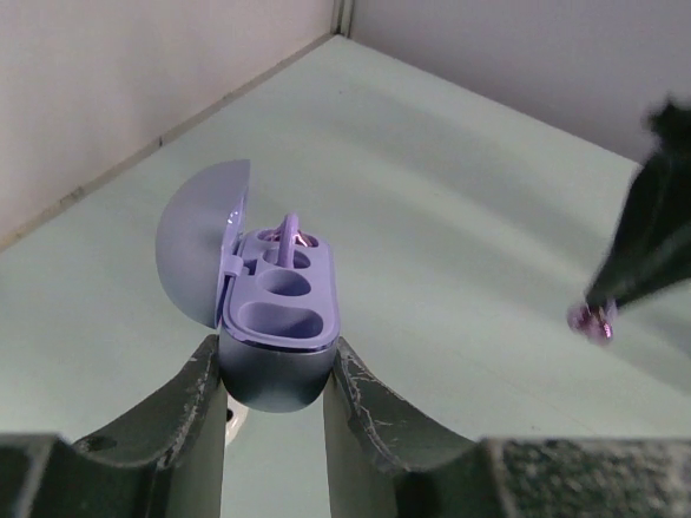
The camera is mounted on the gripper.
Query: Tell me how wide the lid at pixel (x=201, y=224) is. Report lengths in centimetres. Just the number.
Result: 1.8
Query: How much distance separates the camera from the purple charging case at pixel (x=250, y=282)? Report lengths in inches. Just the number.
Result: 4.9
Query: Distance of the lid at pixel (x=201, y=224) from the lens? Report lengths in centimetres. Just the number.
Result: 11.3
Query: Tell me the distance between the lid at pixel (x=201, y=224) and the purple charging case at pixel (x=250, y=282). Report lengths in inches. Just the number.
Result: 0.8
